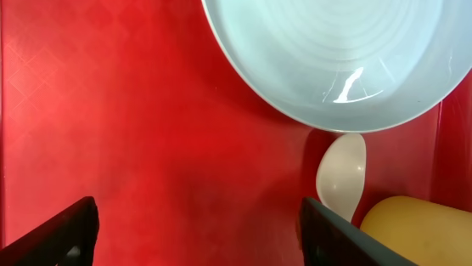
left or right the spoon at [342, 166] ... right
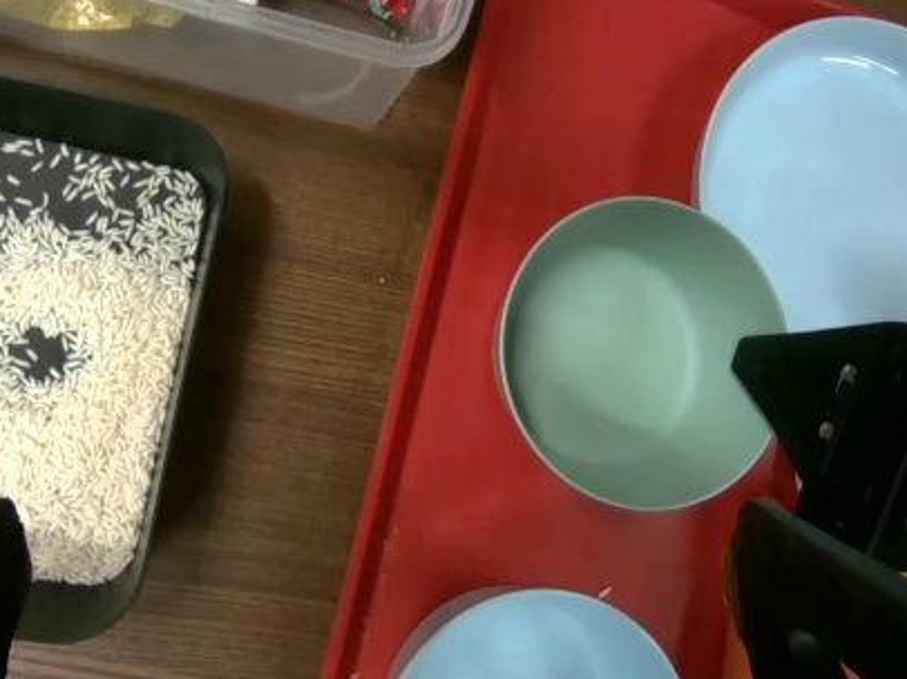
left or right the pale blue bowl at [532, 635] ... right
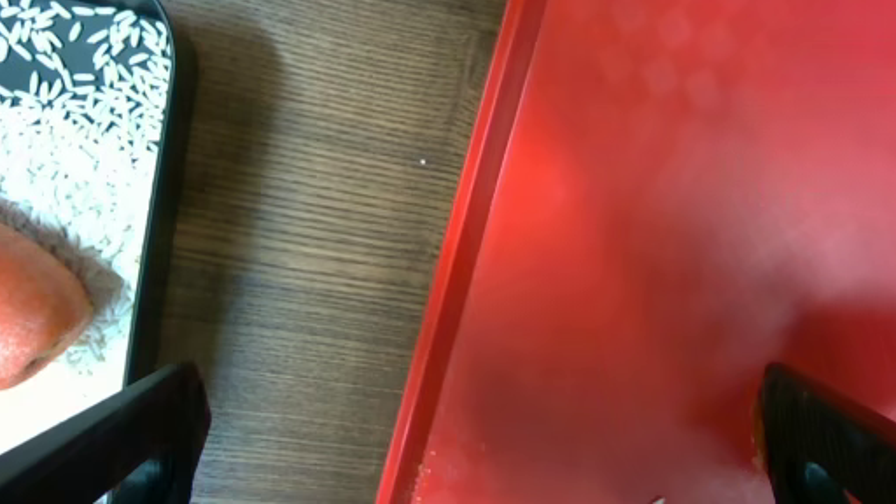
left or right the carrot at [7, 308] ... left
